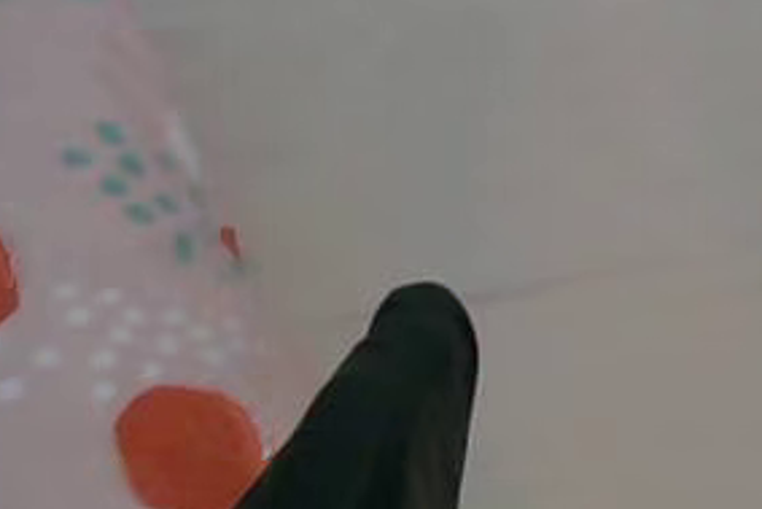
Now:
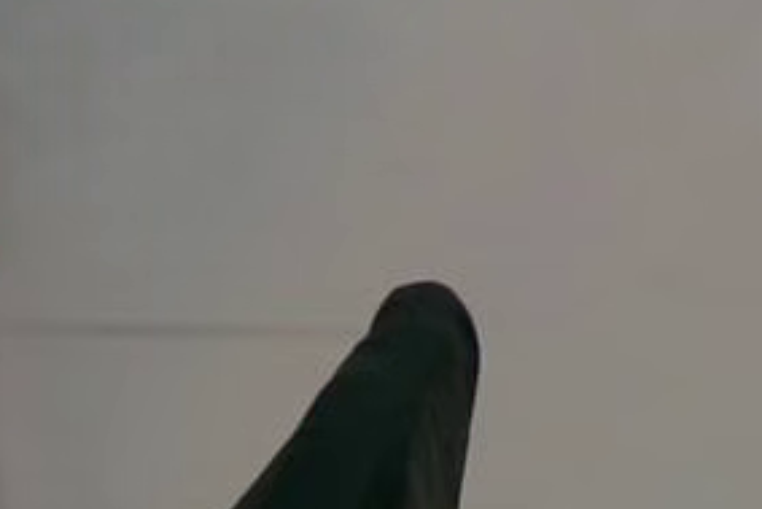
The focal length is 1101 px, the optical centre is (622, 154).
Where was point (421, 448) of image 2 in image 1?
on the gripper
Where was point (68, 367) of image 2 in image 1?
hidden
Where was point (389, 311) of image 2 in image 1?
on the gripper
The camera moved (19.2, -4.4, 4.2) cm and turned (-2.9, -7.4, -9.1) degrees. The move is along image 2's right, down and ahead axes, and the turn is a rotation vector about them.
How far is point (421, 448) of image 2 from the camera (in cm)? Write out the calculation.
Match in image 1: it moves with the camera, so can't triangulate
Depth by eye ≈ 7.9 cm
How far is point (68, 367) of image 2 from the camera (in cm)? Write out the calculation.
Match in image 1: hidden, so can't triangulate
Depth by eye ≈ 48.2 cm
